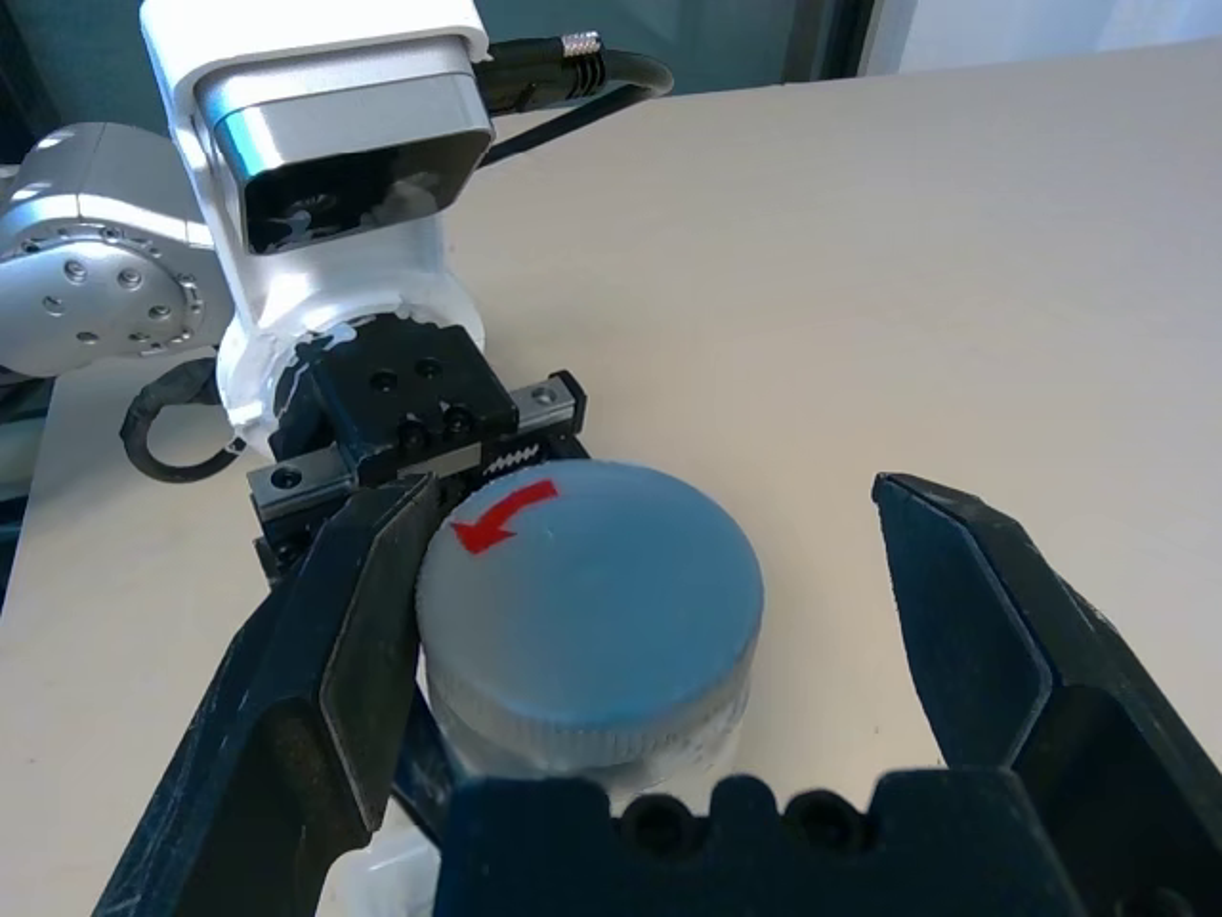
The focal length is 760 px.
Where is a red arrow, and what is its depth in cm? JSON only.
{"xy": [482, 533], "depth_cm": 10.8}
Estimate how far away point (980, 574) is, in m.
0.09
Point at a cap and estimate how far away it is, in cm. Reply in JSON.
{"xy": [524, 574], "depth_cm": 10.3}
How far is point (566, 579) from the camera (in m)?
0.10
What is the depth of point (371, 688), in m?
0.08
